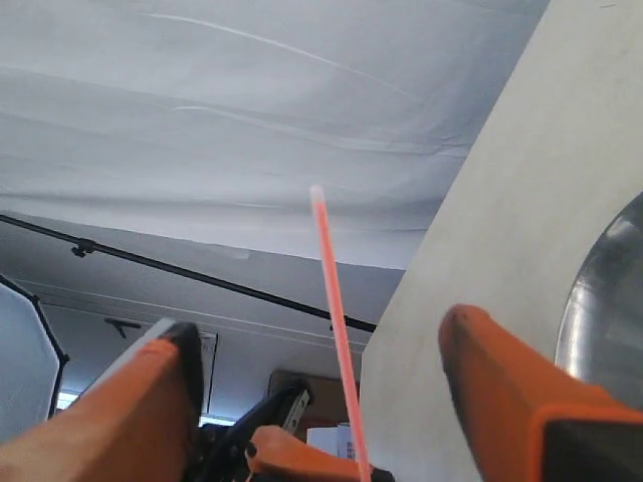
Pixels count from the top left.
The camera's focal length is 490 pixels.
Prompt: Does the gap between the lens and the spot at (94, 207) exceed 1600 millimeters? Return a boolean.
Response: False

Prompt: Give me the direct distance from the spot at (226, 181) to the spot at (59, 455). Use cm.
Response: About 100.6 centimeters.

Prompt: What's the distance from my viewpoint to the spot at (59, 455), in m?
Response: I'd say 0.065 meters.

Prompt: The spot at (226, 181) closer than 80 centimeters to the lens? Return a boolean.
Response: False

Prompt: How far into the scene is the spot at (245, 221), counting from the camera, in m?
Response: Roughly 1.141 meters.

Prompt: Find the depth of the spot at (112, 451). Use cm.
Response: I'd say 6.8 centimeters.

